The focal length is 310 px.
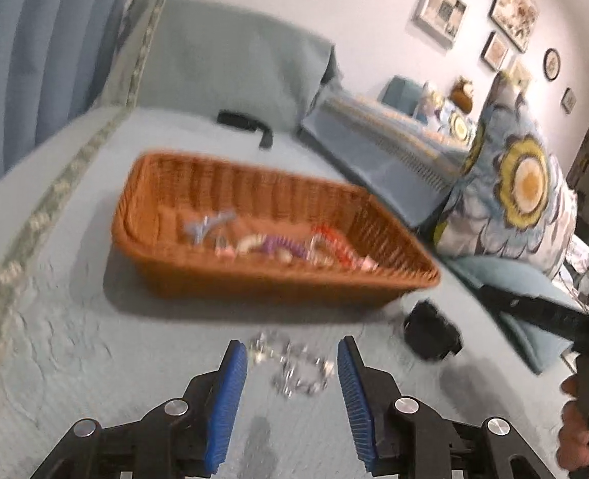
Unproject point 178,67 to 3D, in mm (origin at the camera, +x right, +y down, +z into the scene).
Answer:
(-395, -607, 917)

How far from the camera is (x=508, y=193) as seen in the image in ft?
1.541

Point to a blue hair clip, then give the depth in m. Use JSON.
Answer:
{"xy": [205, 227], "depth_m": 0.279}

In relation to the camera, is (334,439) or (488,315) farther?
(488,315)

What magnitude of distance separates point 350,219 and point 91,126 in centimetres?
62.7

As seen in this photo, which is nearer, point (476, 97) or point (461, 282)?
point (461, 282)

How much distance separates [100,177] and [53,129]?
0.440 metres

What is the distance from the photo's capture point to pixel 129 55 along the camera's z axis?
82.4 centimetres

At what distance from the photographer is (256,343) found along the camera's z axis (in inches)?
8.73

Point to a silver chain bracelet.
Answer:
[294,366]

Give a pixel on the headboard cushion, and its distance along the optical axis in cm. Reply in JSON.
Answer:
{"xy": [223, 66], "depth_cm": 97.6}

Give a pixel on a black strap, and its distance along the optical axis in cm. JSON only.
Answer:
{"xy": [243, 122], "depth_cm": 97.6}

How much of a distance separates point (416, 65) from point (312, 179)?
1.446m

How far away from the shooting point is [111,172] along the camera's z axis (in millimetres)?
387

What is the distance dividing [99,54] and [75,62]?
0.347 metres

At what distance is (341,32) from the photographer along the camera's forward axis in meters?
1.193

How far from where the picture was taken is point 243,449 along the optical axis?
147mm

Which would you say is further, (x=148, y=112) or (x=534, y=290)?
(x=148, y=112)

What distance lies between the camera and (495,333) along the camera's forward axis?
0.399 metres

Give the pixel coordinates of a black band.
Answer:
[431, 336]

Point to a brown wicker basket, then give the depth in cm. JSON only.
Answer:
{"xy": [172, 270], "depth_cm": 18.0}

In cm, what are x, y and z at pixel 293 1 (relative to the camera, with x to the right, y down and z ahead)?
(-0.4, -102.2, 105.3)

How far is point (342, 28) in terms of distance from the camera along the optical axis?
3.878 feet
